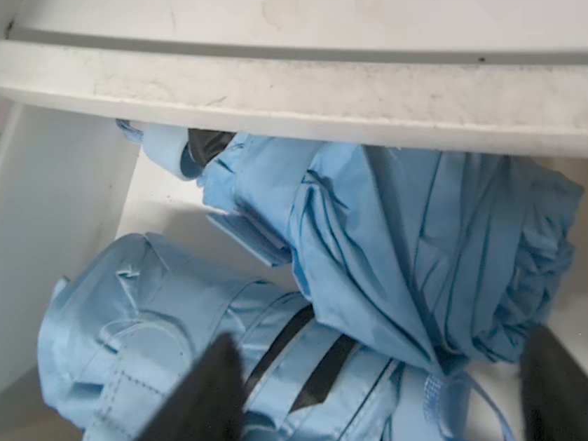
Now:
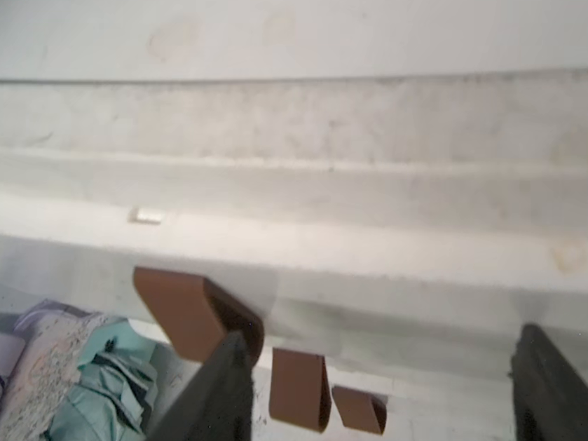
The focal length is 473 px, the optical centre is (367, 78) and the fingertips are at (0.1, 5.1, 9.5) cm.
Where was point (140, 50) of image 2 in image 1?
[257, 17]
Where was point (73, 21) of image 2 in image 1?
out of view
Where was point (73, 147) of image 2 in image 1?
[245, 106]
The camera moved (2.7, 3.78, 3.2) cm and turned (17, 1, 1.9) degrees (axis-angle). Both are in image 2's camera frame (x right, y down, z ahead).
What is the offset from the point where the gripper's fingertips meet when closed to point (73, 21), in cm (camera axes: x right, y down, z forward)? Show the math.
Same point in image 1: out of view, so can't triangulate
Depth by eye ≈ 13.5 cm
Right of the camera = (x - centre x) × depth / focal length = (73 - 367) × 13.5 / 473 = -8.4 cm
Down from the camera = (y - centre y) × depth / focal length = (21 - 78) × 13.5 / 473 = -1.6 cm
Offset = (right, down, depth) - fingertips = (-8.4, -1.6, 13.5) - (0.1, 5.1, 9.5) = (-8.5, -6.7, 4.0) cm
Is that point where the fingertips would close? no
